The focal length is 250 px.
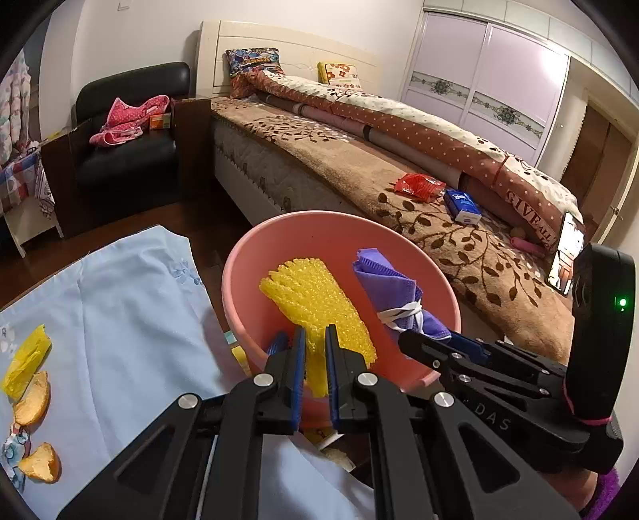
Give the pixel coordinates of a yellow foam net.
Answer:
(316, 296)

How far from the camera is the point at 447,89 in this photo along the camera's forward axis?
5.940 ft

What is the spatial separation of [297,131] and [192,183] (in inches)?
28.58

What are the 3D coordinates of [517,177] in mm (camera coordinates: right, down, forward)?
(404, -191, 348)

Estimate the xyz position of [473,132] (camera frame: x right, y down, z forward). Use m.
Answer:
(1.575, -1.408, 1.825)

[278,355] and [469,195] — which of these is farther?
[469,195]

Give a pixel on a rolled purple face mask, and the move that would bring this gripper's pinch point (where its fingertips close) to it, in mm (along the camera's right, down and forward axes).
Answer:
(387, 284), offset (51, -25, 42)

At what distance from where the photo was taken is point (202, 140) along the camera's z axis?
98.0 cm

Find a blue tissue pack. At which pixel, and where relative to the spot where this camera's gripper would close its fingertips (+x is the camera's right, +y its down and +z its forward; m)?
[463, 204], offset (0.265, -0.156, 0.249)

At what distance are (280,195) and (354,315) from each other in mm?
594

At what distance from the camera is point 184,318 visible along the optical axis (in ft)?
0.607

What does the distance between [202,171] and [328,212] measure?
43.03 inches

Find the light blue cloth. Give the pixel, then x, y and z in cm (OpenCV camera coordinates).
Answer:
[128,320], at (-17.2, 4.4, 17.2)

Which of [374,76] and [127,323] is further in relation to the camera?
[374,76]

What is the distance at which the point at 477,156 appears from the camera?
1.329 feet

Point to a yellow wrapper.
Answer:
(26, 360)

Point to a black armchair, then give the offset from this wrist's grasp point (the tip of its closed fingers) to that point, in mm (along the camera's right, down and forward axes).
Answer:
[128, 160], offset (-868, -543, 663)

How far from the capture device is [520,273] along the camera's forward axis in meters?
0.315

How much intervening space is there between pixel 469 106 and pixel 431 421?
9.263 feet

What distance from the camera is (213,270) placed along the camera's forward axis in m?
0.861

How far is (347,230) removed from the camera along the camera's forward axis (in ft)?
0.979

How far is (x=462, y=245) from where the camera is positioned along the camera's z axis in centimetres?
34.4

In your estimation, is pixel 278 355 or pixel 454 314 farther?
pixel 454 314
